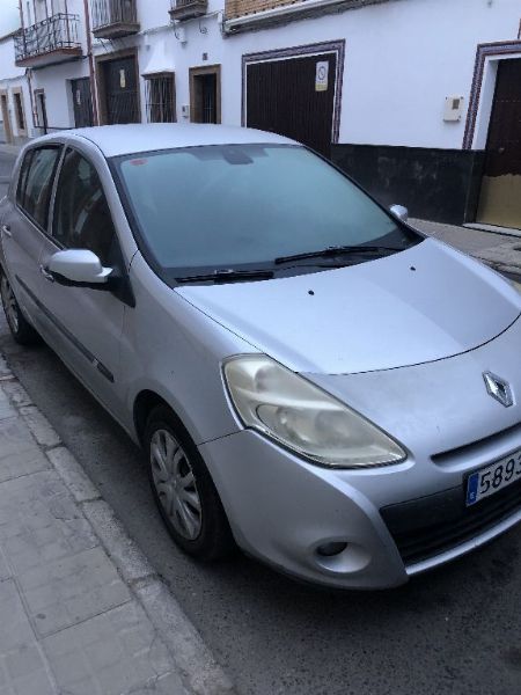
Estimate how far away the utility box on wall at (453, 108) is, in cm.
868.4
